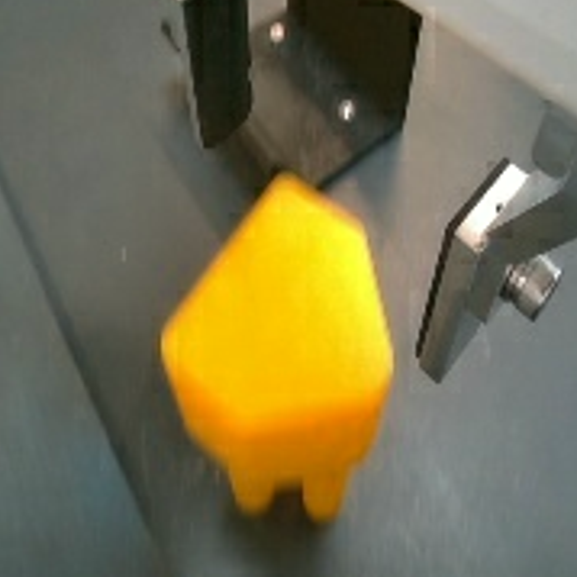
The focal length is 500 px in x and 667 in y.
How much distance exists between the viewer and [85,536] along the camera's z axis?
189 mm

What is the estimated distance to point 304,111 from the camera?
32.7 centimetres

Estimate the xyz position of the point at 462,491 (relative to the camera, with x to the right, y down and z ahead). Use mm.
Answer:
(79, 70, 225)

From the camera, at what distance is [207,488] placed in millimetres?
228

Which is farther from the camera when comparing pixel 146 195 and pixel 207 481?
pixel 146 195

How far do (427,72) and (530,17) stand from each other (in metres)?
0.310

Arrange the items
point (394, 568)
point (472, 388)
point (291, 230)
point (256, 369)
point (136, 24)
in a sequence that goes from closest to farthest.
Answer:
point (256, 369) → point (291, 230) → point (394, 568) → point (472, 388) → point (136, 24)

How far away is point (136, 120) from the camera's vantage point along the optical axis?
336mm

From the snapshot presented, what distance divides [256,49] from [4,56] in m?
0.183

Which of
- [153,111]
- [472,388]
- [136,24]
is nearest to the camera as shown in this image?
[472,388]

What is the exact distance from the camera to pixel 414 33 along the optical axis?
28.5 centimetres

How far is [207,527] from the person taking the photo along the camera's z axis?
22.0cm

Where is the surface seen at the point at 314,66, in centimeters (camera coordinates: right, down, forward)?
(1.8, -11.3, 34.5)

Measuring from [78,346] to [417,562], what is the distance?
0.603 ft

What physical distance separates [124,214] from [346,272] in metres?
0.189

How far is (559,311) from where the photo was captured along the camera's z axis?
26.6cm

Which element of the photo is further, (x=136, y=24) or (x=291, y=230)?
(x=136, y=24)

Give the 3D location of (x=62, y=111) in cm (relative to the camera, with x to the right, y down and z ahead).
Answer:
(-15.1, -8.9, 34.1)

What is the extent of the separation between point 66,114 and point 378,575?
29.0cm

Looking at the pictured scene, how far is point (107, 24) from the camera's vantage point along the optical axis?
1.258 feet

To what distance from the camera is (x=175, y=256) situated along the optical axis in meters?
0.286

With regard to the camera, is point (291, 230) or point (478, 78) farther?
point (478, 78)

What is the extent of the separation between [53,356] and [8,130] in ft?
0.520
